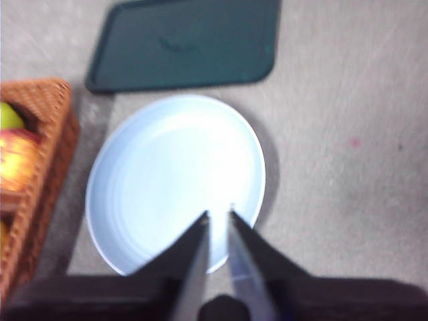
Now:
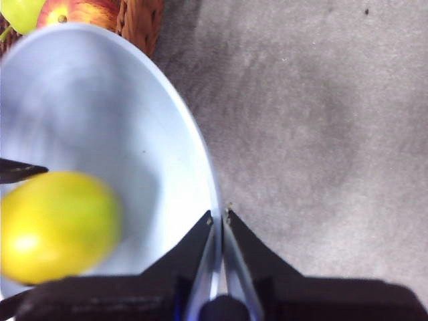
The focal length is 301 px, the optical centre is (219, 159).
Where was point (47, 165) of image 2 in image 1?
out of view
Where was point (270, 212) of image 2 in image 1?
hidden
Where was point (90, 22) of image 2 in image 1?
[19, 149]
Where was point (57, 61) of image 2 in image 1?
out of view
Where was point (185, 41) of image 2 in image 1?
[93, 159]
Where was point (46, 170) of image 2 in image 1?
out of view
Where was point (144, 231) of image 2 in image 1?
hidden
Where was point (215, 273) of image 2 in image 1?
moved
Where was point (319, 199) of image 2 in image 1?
hidden
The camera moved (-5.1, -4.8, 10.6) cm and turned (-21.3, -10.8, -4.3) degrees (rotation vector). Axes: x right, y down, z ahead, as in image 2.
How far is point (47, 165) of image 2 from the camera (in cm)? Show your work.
In image 1: out of view, so can't triangulate
Depth by eye ≈ 19.6 cm
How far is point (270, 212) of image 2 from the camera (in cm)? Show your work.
In image 1: hidden, so can't triangulate
Depth by eye ≈ 23.2 cm
